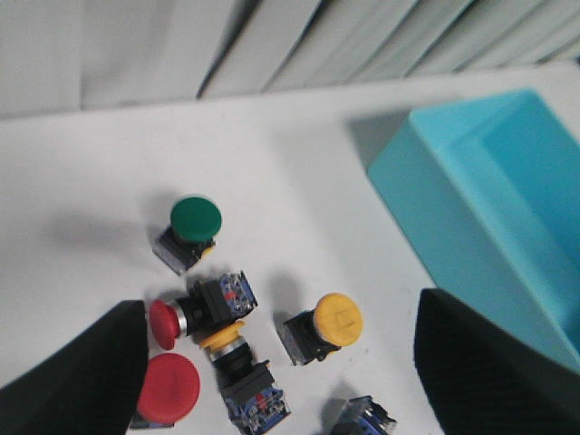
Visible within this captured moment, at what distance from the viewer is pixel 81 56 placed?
0.322m

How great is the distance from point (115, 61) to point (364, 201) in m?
0.281

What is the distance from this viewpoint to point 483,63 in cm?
65.0

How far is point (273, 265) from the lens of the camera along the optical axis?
0.412m

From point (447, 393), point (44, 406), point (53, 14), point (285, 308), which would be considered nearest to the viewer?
point (44, 406)

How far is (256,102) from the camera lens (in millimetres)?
485

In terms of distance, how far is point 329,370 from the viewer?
38.6 centimetres

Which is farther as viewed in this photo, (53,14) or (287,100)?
(287,100)

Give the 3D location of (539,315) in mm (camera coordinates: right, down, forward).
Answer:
(201, 96, 362)

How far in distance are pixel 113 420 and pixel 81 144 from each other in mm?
349

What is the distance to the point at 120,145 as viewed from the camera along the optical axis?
0.407 m

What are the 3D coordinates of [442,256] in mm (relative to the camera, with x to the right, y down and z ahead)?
(148, 58, 433)

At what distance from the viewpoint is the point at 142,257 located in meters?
0.366

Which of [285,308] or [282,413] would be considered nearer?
[282,413]

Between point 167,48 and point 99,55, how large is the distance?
5.1cm

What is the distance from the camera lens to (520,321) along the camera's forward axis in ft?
1.246

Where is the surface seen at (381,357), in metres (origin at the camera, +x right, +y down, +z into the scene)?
(0.083, 0.147, 0.410)

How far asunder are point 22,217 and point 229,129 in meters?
0.205

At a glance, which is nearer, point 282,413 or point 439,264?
point 282,413

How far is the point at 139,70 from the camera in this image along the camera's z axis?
37.0cm

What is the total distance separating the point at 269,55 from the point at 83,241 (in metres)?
0.224

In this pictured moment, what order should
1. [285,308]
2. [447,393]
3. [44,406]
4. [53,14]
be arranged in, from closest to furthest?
[44,406] < [447,393] < [53,14] < [285,308]

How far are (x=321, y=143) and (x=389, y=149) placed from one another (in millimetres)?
83
